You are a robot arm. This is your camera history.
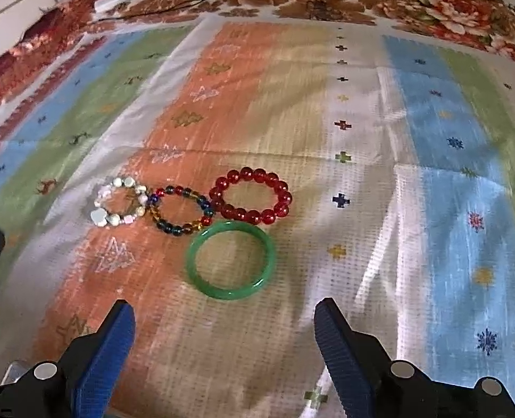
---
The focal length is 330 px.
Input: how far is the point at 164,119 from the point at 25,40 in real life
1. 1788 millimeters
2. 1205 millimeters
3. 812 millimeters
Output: 3
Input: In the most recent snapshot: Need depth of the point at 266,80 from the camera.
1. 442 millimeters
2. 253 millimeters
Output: 1
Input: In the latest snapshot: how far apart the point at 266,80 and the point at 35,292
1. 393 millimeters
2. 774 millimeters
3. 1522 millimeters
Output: 1
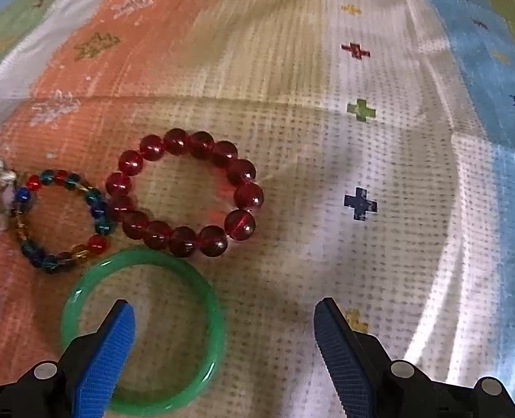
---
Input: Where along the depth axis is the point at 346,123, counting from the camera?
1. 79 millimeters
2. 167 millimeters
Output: 2
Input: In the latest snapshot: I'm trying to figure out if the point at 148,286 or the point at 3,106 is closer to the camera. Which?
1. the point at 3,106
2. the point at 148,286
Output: 2
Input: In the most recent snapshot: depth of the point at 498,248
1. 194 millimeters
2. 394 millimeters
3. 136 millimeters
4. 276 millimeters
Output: 3
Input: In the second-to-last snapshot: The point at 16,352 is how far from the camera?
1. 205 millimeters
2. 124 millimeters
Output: 1
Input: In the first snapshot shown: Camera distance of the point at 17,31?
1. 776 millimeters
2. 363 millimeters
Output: 1
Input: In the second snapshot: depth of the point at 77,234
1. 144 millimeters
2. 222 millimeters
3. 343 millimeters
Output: 1
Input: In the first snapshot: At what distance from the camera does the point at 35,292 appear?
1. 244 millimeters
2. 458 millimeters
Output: 1
